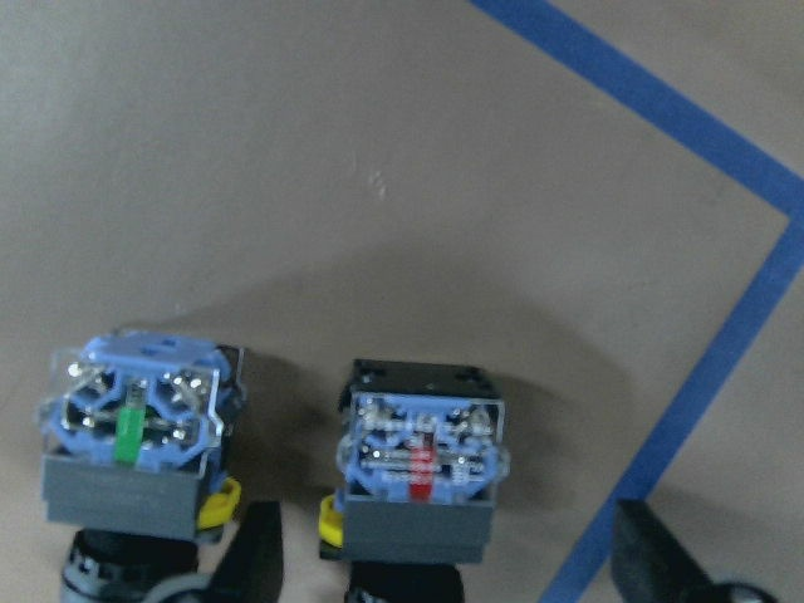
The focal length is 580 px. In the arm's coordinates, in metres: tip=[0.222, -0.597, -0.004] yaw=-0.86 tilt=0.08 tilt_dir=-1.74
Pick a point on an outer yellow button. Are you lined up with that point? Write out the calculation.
Outer yellow button: at (219, 505)
Going straight down, the gripper lands at: (450, 512)
Offset right in the picture ≈ -0.055 m
Offset up in the picture ≈ 0.019 m
Picture right, in the arm's axes = (cos(yaw), sin(yaw)) = (cos(-0.86), sin(-0.86)) = (0.652, -0.758)
Picture up, in the arm's axes = (-sin(yaw), cos(yaw)) = (0.758, 0.652)
Move = offset right × picture right + offset up × picture up = -0.055 × (0.652, -0.758) + 0.019 × (0.758, 0.652) = (-0.021, 0.054) m
New position = tip + move = (0.222, -0.597) + (-0.021, 0.054) = (0.201, -0.543) m
Length of the move = √((-0.021)² + 0.054²) = 0.058 m
Lined up (within 0.02 m)? 0.058 ≥ 0.02, so no
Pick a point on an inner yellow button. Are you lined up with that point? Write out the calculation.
Inner yellow button: at (332, 524)
Going straight down, the gripper lands at: (450, 512)
Offset right in the picture ≈ -0.029 m
Offset up in the picture ≈ 0.015 m, ignoring height (the point only appears below the landing spot because of the viewpoint)
Picture right, in the arm's axes = (cos(yaw), sin(yaw)) = (cos(-0.86), sin(-0.86)) = (0.652, -0.758)
Picture up, in the arm's axes = (-sin(yaw), cos(yaw)) = (0.758, 0.652)
Move = offset right × picture right + offset up × picture up = -0.029 × (0.652, -0.758) + 0.015 × (0.758, 0.652) = (-0.008, 0.032) m
New position = tip + move = (0.222, -0.597) + (-0.008, 0.032) = (0.214, -0.565) m
Length of the move = √((-0.008)² + 0.032²) = 0.033 m
Lined up (within 0.02 m)? 0.033 ≥ 0.02, so no
